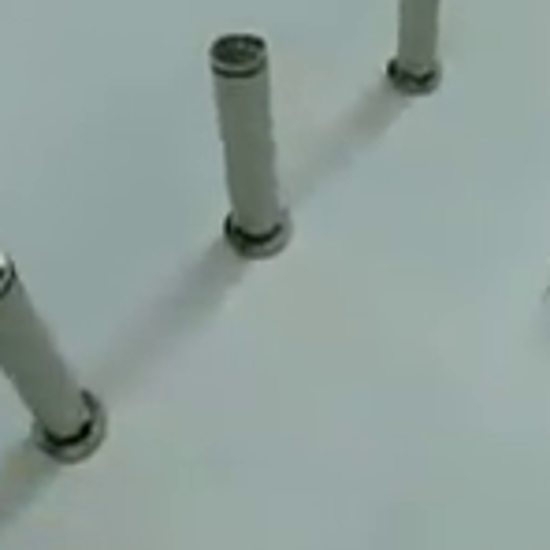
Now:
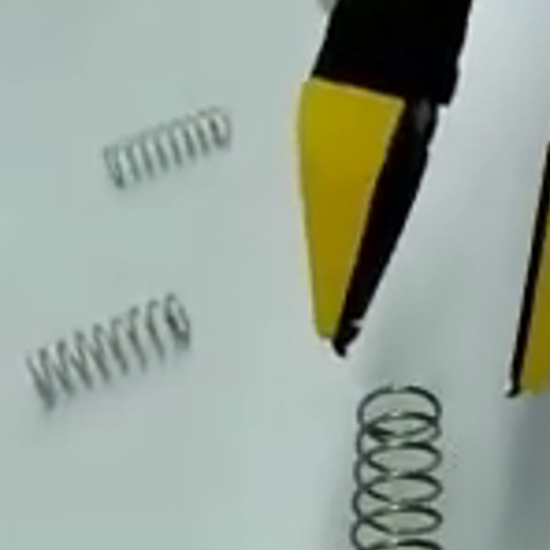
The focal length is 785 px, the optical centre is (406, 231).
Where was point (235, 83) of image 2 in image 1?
out of view
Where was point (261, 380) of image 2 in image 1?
out of view
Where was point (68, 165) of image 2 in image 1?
out of view
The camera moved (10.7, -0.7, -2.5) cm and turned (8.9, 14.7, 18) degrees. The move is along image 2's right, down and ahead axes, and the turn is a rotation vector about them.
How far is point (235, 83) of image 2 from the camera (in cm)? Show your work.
Match in image 1: out of view, so can't triangulate
Depth by eye ≈ 35.9 cm
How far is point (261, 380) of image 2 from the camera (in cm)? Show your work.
Match in image 1: out of view, so can't triangulate
Depth by eye ≈ 22.4 cm
